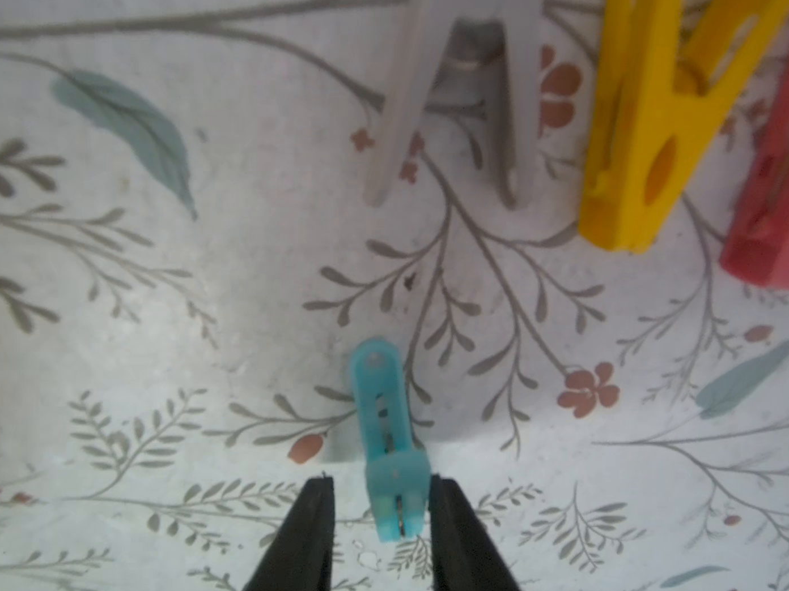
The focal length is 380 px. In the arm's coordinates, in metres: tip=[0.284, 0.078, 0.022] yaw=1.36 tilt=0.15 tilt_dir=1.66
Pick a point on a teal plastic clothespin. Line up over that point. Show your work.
Teal plastic clothespin: at (384, 419)
Spot straight below the gripper: (382, 503)
Offset right in the image ≈ 0.001 m
Offset up in the image ≈ 0.018 m
Image right, in the arm's axes = (cos(yaw), sin(yaw)) = (cos(1.36), sin(1.36)) = (0.209, 0.978)
Image up, in the arm's axes = (-sin(yaw), cos(yaw)) = (-0.978, 0.209)
Move = offset right × image right + offset up × image up = 0.001 × (0.209, 0.978) + 0.018 × (-0.978, 0.209) = (-0.017, 0.005) m
New position = tip + move = (0.284, 0.078) + (-0.017, 0.005) = (0.267, 0.083) m
Distance to move = √((-0.017)² + 0.005²) = 0.018 m
Lined up to begin with (within 0.02 m)? 0.018 < 0.02, so yes
